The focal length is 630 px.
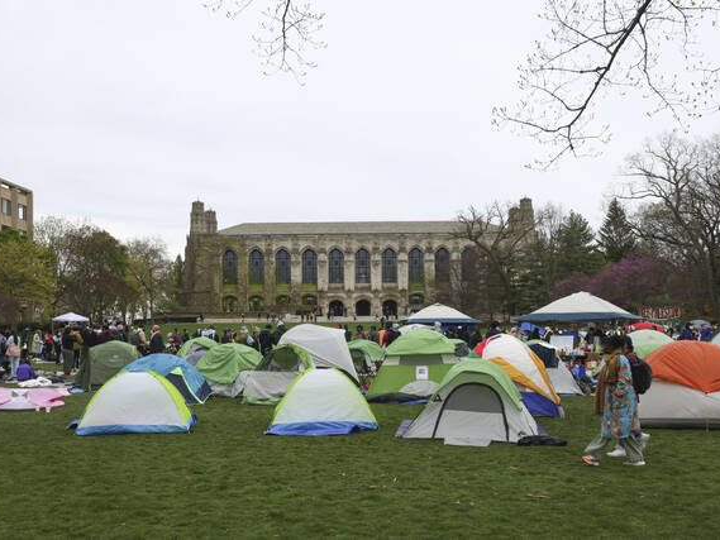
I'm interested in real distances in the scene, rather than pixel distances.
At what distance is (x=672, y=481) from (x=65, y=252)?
54.0 meters

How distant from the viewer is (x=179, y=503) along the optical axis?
629 cm

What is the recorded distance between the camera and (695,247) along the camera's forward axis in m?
34.6

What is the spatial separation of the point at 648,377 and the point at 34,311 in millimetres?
50476

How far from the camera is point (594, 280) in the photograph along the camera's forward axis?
47831 millimetres

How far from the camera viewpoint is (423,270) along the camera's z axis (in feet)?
243

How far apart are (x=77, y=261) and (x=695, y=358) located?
46709mm

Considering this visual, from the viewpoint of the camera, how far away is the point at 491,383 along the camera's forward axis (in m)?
9.26

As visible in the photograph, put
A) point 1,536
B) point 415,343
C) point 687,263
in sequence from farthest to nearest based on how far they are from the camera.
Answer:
point 687,263 > point 415,343 > point 1,536

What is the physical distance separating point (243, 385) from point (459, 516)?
32.5 ft

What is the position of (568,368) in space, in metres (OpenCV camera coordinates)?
(5.34, 2.53, 16.01)

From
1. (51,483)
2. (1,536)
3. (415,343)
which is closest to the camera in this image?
(1,536)

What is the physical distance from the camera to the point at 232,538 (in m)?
5.28

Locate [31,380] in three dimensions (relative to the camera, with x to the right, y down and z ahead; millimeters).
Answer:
(-8569, 2869, 16489)

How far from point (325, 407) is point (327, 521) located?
438 cm

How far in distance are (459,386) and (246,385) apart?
20.3 ft

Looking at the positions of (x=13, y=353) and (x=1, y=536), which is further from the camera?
(x=13, y=353)

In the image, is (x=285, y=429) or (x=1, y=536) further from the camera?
(x=285, y=429)

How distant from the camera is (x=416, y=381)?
13.6 metres

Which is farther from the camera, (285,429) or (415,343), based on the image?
(415,343)

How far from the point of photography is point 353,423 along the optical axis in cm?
1006

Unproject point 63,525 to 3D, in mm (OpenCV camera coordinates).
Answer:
(-2638, 2279, 5637)

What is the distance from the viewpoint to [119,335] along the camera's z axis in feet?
82.8
